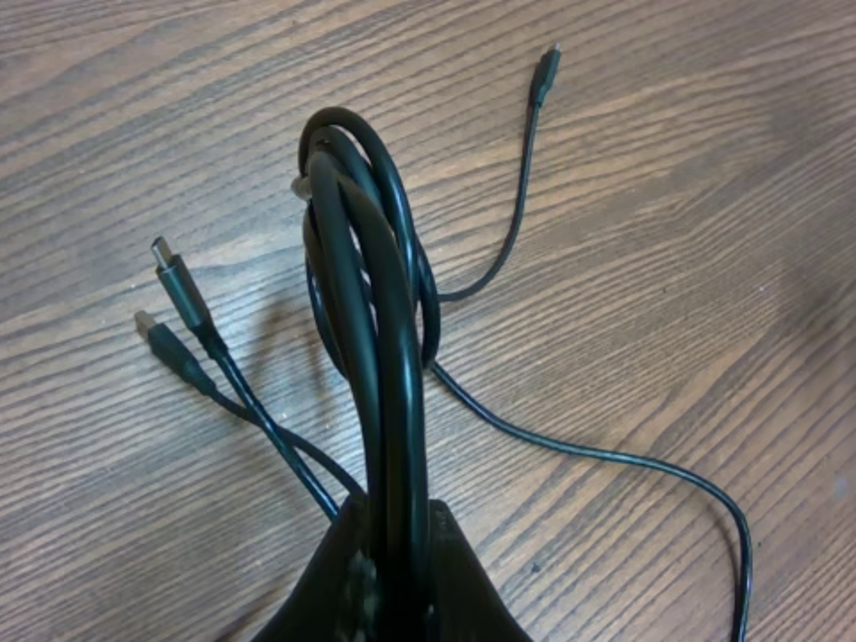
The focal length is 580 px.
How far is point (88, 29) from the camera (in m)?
0.277
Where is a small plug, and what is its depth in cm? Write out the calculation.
Pixel: (175, 275)
Edges: (155, 239), (205, 334)
Size in the image = √((205 − 155)² + (334 − 239)²) = 107 px
Actual size ≈ 4.9 cm
Distance from the camera = focal length × actual size / size in the image = 580 × 4.9 / 107 = 26.6 cm
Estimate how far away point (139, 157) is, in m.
0.269
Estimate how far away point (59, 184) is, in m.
0.257
